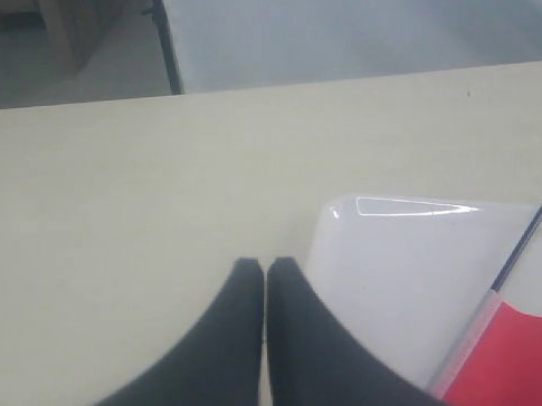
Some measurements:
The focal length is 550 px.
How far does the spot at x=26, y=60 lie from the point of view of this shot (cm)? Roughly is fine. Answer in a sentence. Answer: Its depth is about 283 centimeters.
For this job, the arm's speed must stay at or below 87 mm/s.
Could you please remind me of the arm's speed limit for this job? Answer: 87 mm/s
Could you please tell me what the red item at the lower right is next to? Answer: The red item is next to a whitish, tray-like object with rounded corners.
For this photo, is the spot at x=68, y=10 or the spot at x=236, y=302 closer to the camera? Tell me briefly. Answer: The spot at x=236, y=302, I think.
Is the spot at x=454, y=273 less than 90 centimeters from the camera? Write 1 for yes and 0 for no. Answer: 1
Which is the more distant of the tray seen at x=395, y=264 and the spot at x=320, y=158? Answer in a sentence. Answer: That's the spot at x=320, y=158.
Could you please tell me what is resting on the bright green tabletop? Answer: The tabletop is actually a pale beige-yellow rather than bright green, and a whitish, tray-like object is resting on it.
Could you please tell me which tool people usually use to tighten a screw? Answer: A screwdriver
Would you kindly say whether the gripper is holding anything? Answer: The gripper does not appear to be holding anything.
